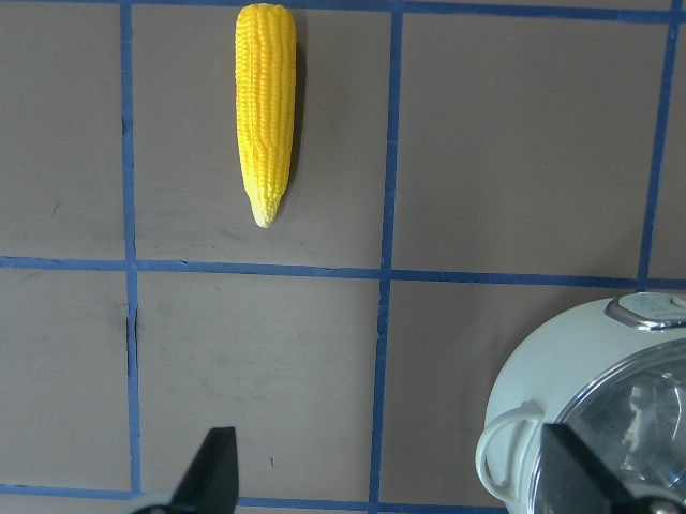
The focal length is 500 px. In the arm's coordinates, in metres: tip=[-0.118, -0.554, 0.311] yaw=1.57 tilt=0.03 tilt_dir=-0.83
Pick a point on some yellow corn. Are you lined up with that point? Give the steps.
Yellow corn: pixel (265, 27)
Going straight down, the gripper lands at: (366, 279)
Gap right in the picture ≈ -0.082 m
Gap up in the picture ≈ 0.213 m
Picture right, in the arm's axes = (cos(yaw), sin(yaw)) = (cos(1.57), sin(1.57)) = (0.001, 1.000)
Picture up, in the arm's axes = (-sin(yaw), cos(yaw)) = (-1.000, 0.001)
Move = gap right × picture right + gap up × picture up = -0.082 × (0.001, 1.000) + 0.213 × (-1.000, 0.001) = (-0.213, -0.082) m
Goal = tip + move = (-0.118, -0.554) + (-0.213, -0.082) = (-0.331, -0.636) m
Distance to move = √((-0.213)² + (-0.082)²) = 0.228 m
Lined up (within 0.02 m)? 0.228 ≥ 0.02, so no
